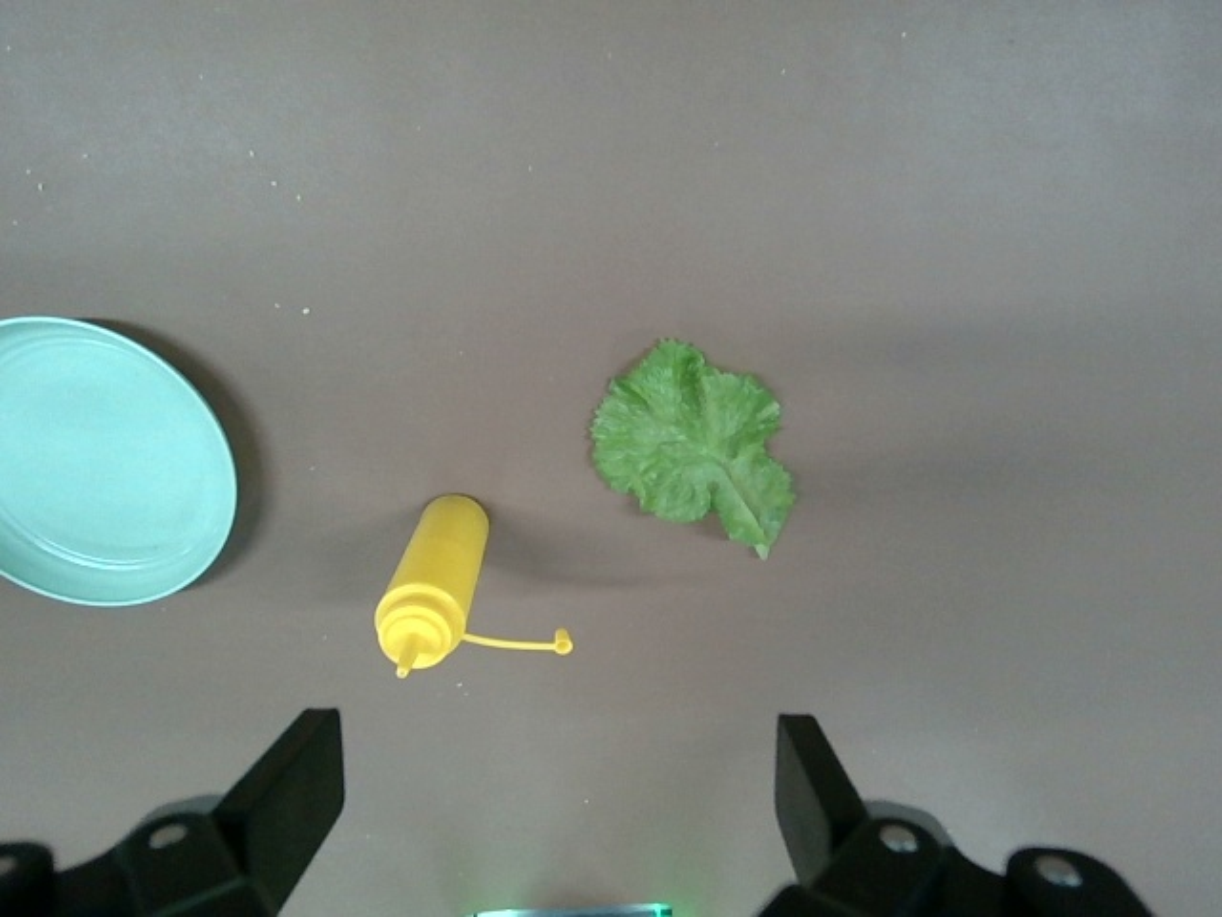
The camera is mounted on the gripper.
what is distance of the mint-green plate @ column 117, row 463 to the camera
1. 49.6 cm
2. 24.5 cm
1

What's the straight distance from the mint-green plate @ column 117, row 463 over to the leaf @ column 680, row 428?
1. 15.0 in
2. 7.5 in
1

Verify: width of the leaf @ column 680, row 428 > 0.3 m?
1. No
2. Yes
1

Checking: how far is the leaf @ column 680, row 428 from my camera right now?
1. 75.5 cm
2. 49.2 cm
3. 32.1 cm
2

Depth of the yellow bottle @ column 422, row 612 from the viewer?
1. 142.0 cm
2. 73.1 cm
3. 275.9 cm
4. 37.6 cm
4

